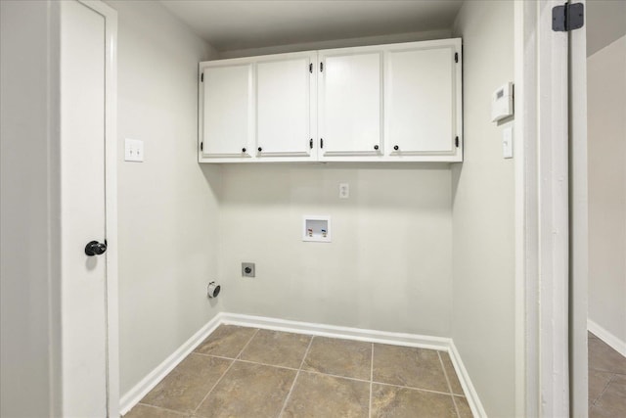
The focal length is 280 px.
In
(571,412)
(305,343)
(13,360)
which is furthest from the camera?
(305,343)

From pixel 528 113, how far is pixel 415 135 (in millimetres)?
853

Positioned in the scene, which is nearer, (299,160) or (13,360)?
(13,360)

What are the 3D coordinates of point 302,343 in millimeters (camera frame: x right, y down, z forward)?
(-79, 1028, 2182)

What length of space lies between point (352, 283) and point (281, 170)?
1070 mm

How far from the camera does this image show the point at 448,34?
205 cm

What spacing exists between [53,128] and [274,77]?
1.31 metres

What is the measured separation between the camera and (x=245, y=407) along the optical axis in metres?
1.56

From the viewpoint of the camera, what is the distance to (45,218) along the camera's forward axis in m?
1.18

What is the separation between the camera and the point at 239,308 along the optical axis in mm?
2463

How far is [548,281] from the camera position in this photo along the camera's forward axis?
3.30ft

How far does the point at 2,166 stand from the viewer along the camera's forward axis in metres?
1.22

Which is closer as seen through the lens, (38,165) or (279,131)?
(38,165)

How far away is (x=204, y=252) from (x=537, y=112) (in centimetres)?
219

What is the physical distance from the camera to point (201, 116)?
84.4 inches

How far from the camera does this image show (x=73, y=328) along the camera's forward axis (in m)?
1.22

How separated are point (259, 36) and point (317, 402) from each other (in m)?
2.52

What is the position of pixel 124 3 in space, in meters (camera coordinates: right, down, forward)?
(-1.01, -1.10, 1.52)

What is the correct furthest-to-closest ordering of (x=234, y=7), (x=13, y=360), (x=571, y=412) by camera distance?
1. (x=234, y=7)
2. (x=13, y=360)
3. (x=571, y=412)

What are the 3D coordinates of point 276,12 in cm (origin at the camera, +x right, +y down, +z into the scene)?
(-24, -129, 187)

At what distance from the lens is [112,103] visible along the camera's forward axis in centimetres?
139

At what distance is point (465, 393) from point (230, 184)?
218 cm

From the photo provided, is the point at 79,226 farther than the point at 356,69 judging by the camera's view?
No
